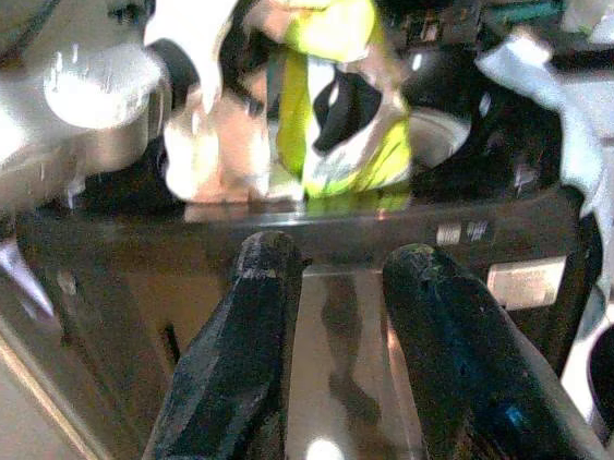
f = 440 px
Seen from the camera, the spot at (10, 444) lies at a depth of 53 cm.
Seen from the camera, the spot at (187, 156) lies at a depth of 37 cm.
Seen from the camera, the spot at (116, 128) lies at a depth of 25 cm.
Seen from the camera, the spot at (301, 144) lies at a depth of 39 cm.
Seen from the camera, the spot at (87, 370) lies at a depth of 57 cm.
Seen from the camera, the spot at (62, 83) lies at a depth of 24 cm.
The camera is separated from the spot at (209, 202) by 42 cm.
